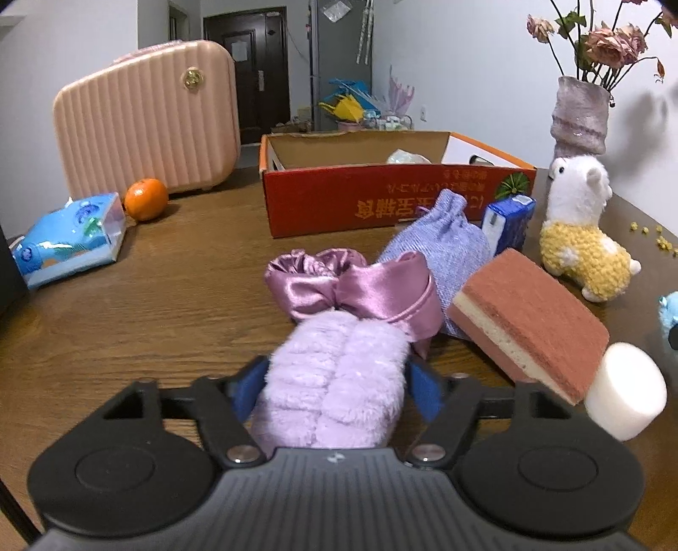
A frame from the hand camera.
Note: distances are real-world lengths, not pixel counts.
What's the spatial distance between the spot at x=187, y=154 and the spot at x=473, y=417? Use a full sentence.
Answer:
Measured point to point, the spot at x=187, y=154 and the spot at x=473, y=417 are 18.2 inches apart.
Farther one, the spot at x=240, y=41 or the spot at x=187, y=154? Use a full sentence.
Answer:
Of the spot at x=240, y=41 and the spot at x=187, y=154, the one farther from the camera is the spot at x=240, y=41.
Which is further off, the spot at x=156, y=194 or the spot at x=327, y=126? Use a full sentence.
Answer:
Of the spot at x=156, y=194 and the spot at x=327, y=126, the one sitting further away is the spot at x=327, y=126.
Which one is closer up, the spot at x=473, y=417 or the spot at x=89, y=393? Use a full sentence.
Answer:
In this photo, of the spot at x=473, y=417 and the spot at x=89, y=393, the one closer to the camera is the spot at x=473, y=417.
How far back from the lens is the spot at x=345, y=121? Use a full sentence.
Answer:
The estimated depth of the spot at x=345, y=121 from the camera is 96.4 inches.
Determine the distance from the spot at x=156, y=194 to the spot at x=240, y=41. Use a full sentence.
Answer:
The spot at x=156, y=194 and the spot at x=240, y=41 sit about 179.3 inches from each other.
